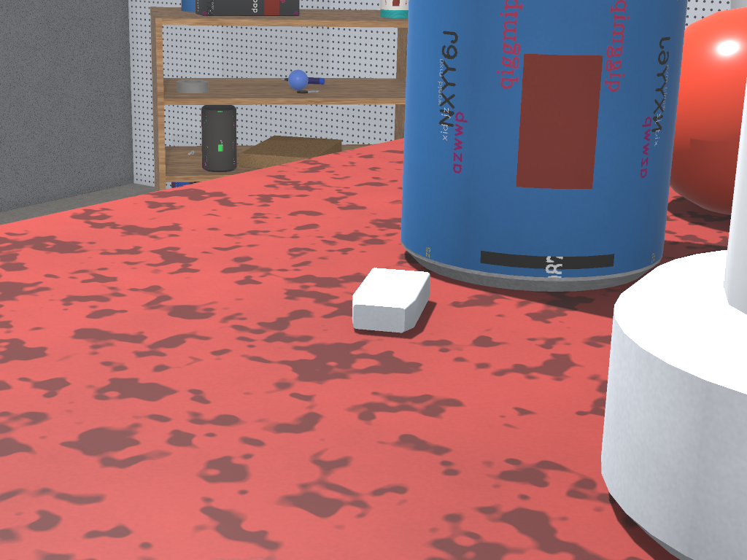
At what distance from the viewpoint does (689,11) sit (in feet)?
10.08

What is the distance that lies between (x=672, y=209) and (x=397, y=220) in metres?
0.10

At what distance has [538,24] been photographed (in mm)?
289

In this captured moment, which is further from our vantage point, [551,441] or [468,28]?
[468,28]

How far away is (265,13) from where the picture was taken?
7.475 ft

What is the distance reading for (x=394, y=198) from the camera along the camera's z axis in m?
0.41

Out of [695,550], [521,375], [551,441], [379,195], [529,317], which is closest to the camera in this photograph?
[695,550]

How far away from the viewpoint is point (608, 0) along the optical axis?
0.29 meters

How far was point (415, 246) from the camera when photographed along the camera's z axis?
326 millimetres

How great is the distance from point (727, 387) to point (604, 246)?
5.81 inches

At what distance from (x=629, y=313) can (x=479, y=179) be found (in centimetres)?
12.2

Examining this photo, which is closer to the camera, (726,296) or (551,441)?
(726,296)

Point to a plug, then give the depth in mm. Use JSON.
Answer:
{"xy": [390, 300], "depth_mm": 276}

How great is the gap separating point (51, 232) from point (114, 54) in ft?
12.84

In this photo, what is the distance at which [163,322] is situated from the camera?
0.915 feet

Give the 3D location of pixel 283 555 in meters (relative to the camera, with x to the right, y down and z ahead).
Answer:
(-0.013, 0.041, 0.177)

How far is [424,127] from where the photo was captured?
12.38 inches

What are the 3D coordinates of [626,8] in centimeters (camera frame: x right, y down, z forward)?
(6.2, -6.6, 29.0)
